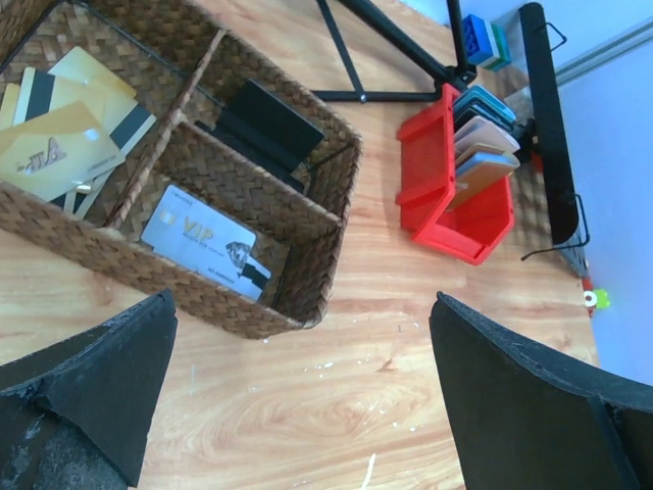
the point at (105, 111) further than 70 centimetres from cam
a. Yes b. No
b

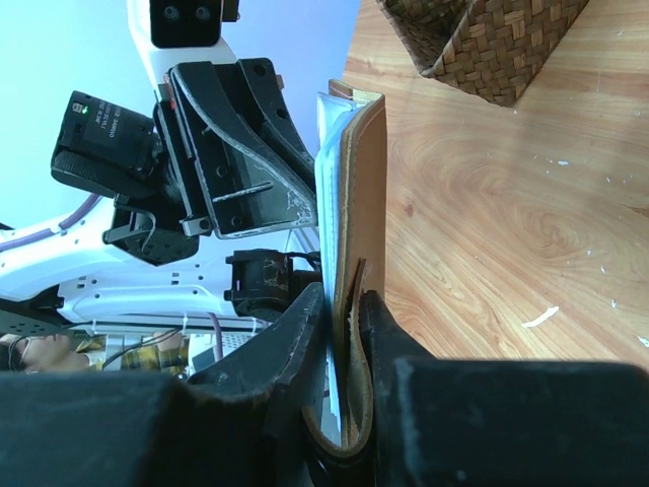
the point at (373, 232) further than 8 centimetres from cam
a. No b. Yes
b

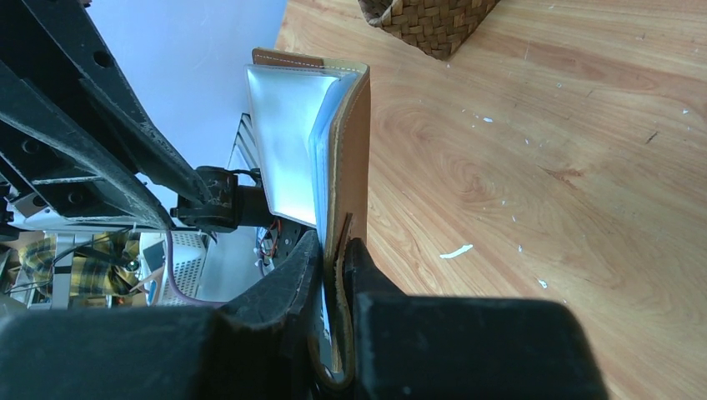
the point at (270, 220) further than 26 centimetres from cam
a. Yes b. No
a

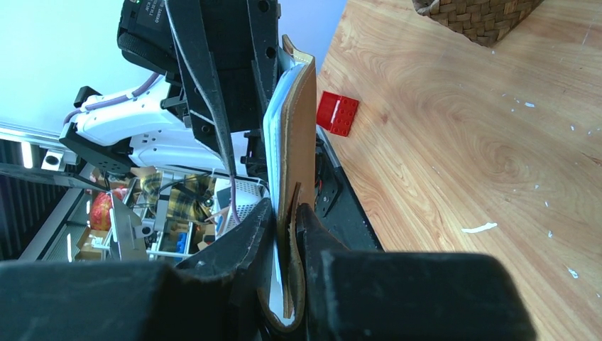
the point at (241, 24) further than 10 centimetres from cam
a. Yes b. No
a

